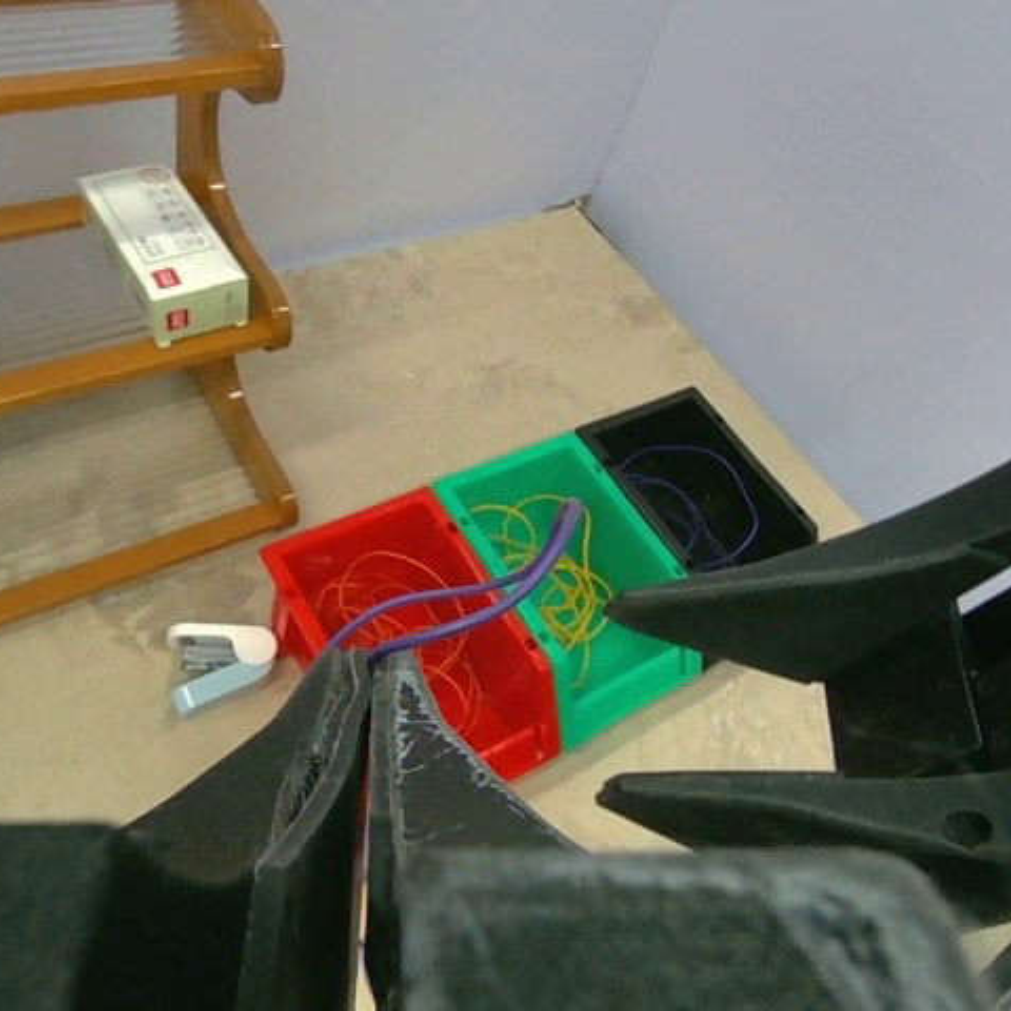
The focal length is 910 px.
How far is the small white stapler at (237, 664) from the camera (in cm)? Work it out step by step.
Actual span ≈ 5.5 cm
Edges: (184, 668), (272, 662)
Span in the image = sqrt((272 - 184)^2 + (668 - 662)^2) = 88 px
Depth = focal length * actual span / span in the image = 910 * 5.5 / 88 = 56.9 cm
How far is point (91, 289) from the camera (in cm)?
51.5
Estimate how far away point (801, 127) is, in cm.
73.9
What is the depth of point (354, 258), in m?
0.809
